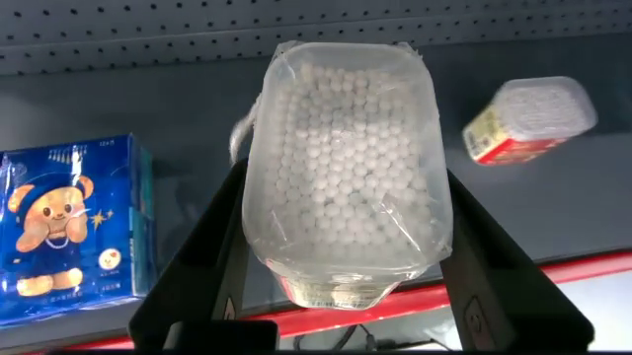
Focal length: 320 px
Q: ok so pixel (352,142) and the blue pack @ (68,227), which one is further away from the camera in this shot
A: blue pack @ (68,227)
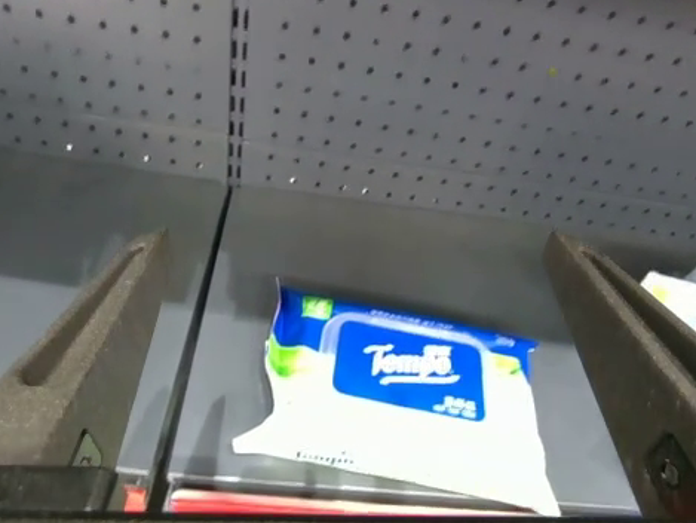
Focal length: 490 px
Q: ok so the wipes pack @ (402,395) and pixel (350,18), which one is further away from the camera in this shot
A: pixel (350,18)
